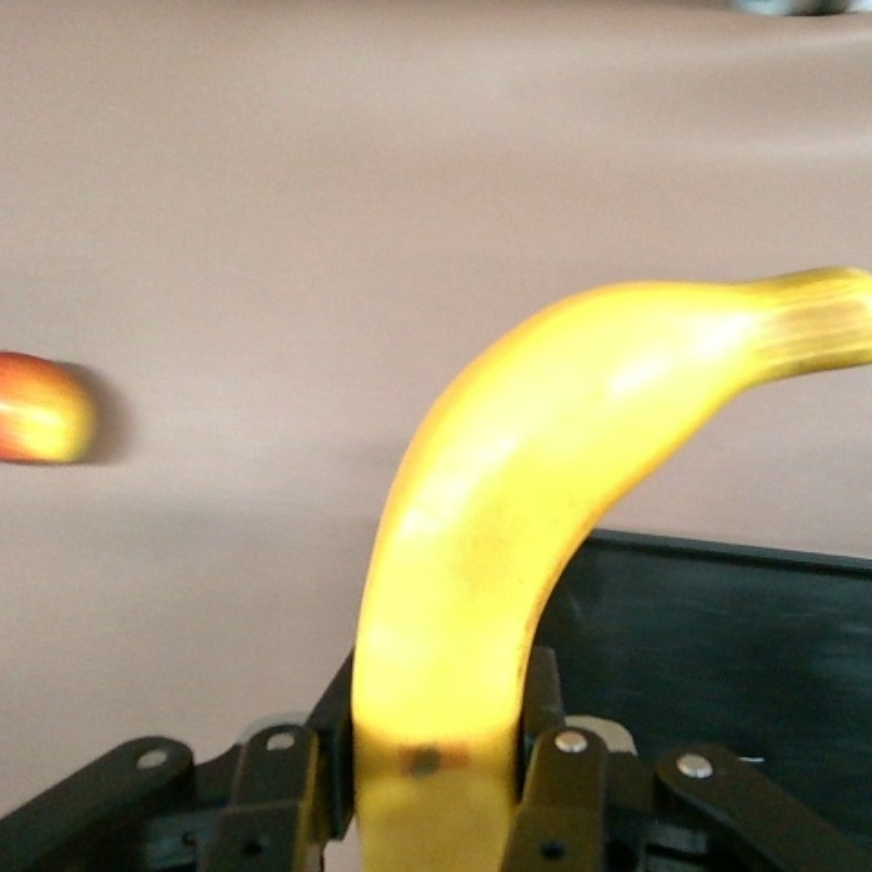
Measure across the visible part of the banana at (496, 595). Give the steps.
Actual size: about 10.8 cm
Edge pixels: (356, 781), (733, 285)
Size in pixels = sqrt((733 - 356)^2 + (781 - 285)^2) = 623 px
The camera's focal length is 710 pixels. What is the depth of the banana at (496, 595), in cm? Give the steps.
Distance = focal length * actual size / size in pixels = 710 * 10.8 / 623 = 12.3 cm
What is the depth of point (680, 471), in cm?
37.8
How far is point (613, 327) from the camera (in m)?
0.116
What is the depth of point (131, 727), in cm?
40.9
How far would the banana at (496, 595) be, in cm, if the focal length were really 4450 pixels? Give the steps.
Distance = focal length * actual size / size in pixels = 4450 * 10.8 / 623 = 77.1 cm
